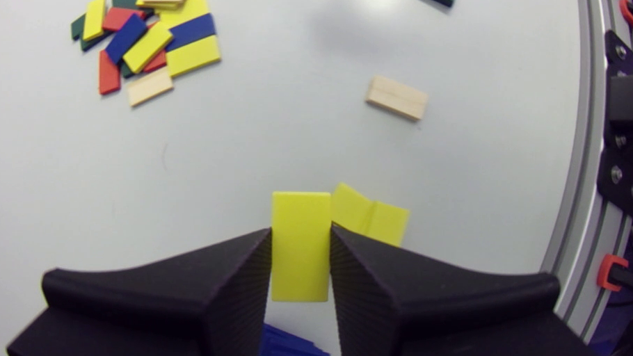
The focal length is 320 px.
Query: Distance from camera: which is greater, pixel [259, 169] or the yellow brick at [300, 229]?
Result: pixel [259, 169]
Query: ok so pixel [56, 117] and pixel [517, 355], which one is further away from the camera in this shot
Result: pixel [56, 117]
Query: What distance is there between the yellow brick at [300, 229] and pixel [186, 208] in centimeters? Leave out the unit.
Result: 11.9
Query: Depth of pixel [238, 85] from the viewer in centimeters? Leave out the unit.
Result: 21.5
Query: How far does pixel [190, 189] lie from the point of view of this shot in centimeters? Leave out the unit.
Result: 21.4
